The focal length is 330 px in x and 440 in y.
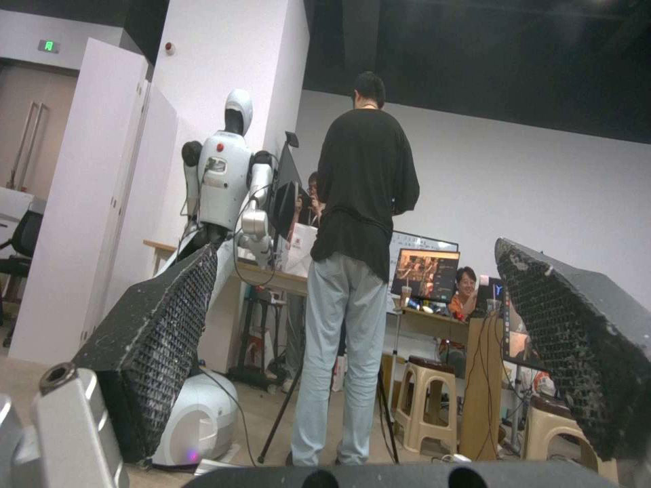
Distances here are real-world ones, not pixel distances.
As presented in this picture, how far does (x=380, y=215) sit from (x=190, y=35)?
1965 millimetres

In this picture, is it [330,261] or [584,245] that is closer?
[330,261]

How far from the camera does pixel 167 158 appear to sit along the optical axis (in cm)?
228.9

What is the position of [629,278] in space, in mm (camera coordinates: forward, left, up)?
(3676, -3402, -292)

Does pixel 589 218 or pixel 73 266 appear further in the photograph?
pixel 589 218

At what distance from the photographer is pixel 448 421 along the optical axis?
6.521 feet

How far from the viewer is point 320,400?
128.0 centimetres

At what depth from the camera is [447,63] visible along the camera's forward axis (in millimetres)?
4016

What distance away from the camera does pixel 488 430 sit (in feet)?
5.649

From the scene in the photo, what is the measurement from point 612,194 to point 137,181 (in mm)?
4840

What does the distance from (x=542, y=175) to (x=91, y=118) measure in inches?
174.96

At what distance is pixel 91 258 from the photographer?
5.993 ft

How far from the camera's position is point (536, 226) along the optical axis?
3868 millimetres

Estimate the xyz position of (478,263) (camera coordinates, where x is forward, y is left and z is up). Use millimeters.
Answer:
(3901, -1797, -176)

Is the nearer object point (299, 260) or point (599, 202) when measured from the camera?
point (299, 260)

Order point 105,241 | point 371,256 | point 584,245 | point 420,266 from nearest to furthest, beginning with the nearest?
point 371,256 → point 105,241 → point 420,266 → point 584,245

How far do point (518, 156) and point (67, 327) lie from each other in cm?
451.3

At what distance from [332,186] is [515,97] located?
356.7 centimetres

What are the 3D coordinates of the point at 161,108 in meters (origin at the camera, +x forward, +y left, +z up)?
(2.158, 1.089, 0.669)

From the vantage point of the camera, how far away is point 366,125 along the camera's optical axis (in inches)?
57.70

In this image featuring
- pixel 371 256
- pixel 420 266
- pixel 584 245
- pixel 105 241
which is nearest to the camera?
pixel 371 256

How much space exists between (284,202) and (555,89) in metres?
3.545

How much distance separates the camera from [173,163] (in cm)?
234.6
